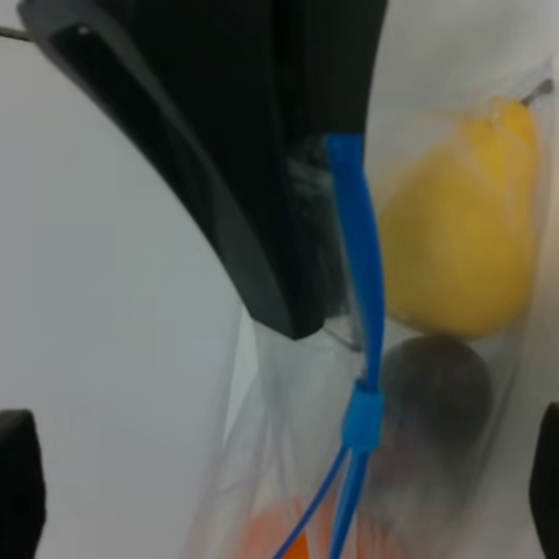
How would the gripper need to translate, in its own coordinates, for its tips to touch the yellow fruit? -> Right: 5.7 cm, up: 0.6 cm, forward: 9.9 cm
